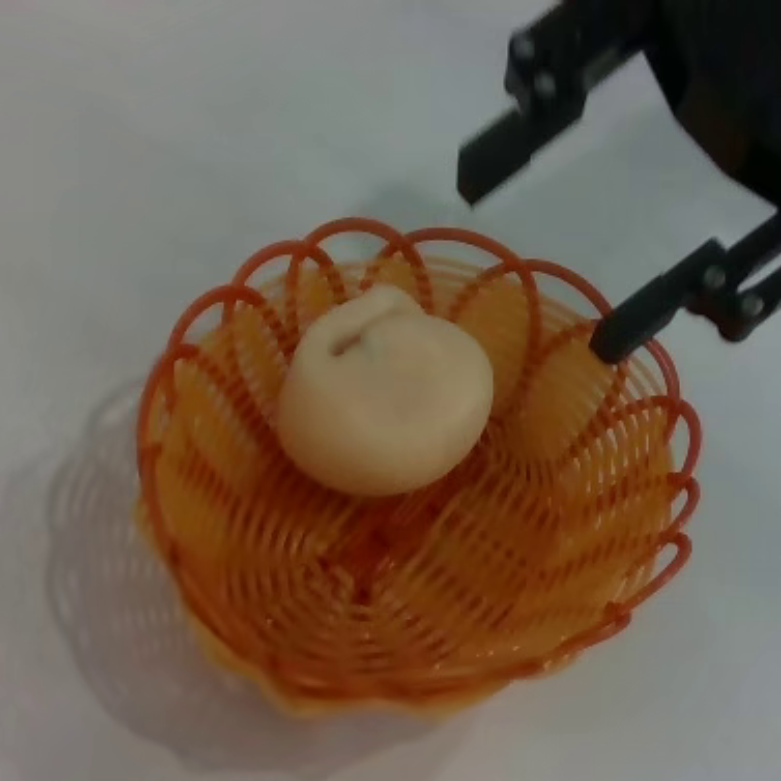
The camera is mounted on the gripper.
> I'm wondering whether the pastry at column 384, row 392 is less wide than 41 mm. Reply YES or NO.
NO
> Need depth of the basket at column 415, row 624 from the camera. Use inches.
12.0 in
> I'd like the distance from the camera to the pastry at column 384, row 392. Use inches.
12.3 in
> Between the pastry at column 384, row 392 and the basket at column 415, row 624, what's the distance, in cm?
5.8 cm
